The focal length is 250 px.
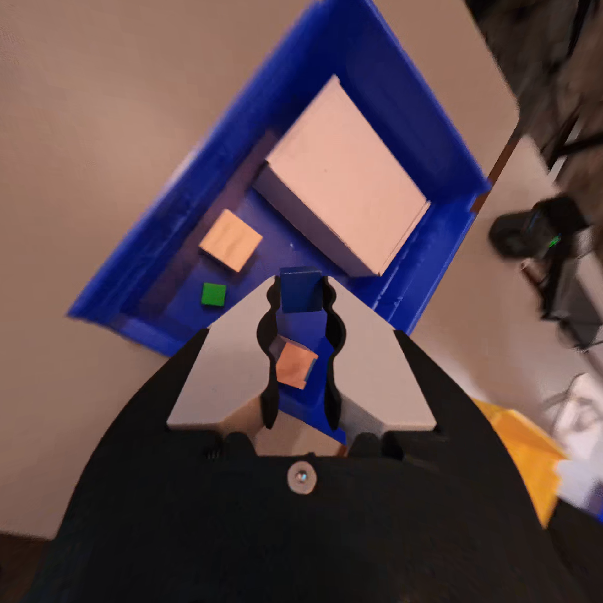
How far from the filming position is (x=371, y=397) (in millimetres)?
69

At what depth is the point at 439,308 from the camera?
15.31 inches

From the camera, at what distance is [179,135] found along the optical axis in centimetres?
22.9

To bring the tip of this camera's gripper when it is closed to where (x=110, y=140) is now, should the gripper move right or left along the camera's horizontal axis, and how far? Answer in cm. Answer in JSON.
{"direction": "left", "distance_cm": 15.9}

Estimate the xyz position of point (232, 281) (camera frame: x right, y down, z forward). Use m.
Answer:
(-0.071, -0.021, 0.259)

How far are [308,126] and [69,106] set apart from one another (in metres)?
0.189

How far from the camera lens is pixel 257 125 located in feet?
0.700

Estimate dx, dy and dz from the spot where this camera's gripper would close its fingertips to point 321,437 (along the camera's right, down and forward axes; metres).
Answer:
(0.026, 0.188, 0.171)

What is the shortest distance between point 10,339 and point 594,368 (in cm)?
103.4

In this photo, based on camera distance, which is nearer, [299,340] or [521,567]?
[521,567]

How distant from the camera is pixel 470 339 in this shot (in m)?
0.424

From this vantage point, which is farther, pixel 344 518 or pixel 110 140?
pixel 110 140

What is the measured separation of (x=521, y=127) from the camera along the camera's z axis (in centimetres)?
147.7

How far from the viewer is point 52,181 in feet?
0.654

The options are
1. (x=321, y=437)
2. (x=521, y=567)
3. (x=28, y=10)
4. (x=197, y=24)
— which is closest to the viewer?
(x=521, y=567)

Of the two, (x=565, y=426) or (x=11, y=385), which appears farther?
(x=565, y=426)

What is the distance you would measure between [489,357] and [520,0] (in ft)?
6.918

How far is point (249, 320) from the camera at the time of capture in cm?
9.7

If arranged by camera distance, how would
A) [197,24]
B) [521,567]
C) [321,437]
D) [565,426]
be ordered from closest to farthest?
[521,567], [197,24], [321,437], [565,426]

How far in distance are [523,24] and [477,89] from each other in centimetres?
184.8

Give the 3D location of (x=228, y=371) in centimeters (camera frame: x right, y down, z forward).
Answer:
(-2.2, 2.1, 7.6)

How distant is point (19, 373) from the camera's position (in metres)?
0.204

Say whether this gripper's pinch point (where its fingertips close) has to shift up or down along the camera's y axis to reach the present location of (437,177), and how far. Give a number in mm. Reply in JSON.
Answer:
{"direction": "up", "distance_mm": 115}

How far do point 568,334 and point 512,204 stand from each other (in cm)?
34.8

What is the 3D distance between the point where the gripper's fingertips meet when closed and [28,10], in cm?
28.2

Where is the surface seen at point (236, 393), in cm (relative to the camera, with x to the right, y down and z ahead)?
(-1.8, 2.5, 7.0)

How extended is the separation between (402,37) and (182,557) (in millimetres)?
473
